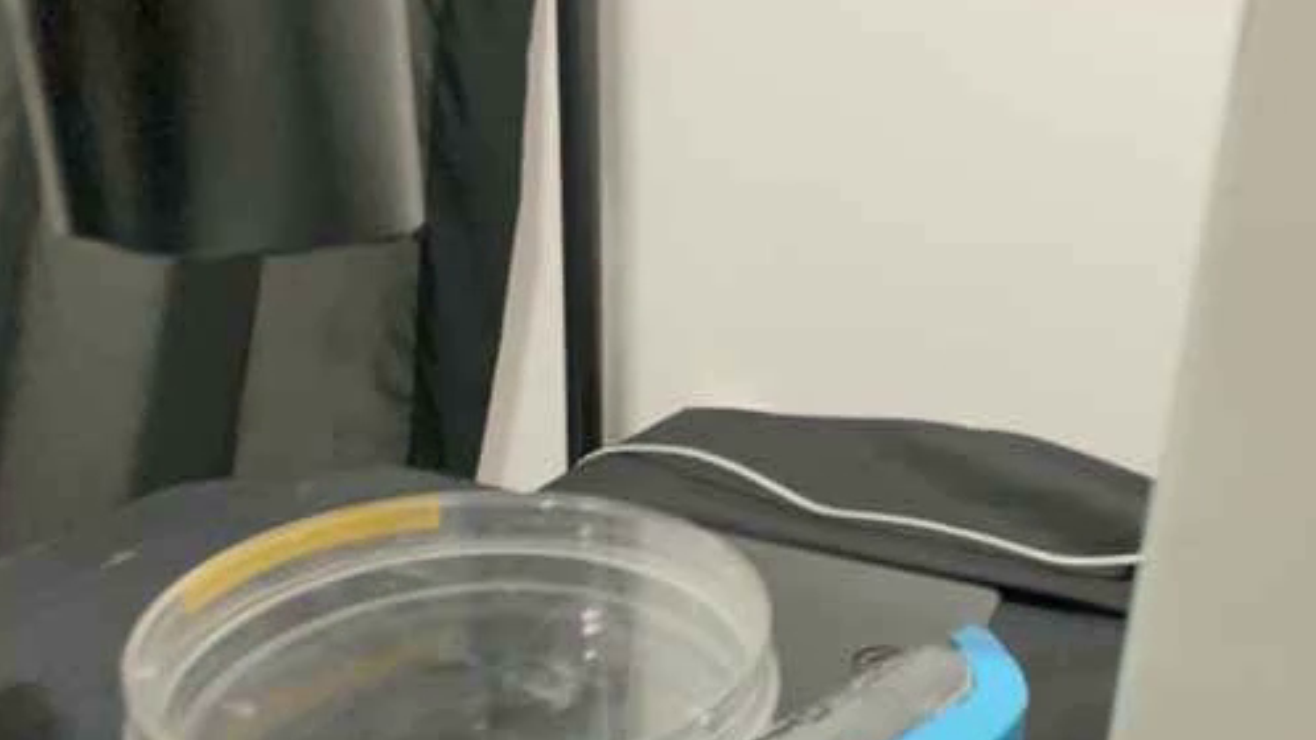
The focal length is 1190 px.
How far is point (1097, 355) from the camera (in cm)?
79.4
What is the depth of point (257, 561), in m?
0.200
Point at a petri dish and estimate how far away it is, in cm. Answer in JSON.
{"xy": [463, 680], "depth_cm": 19.1}
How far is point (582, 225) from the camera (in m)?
0.875
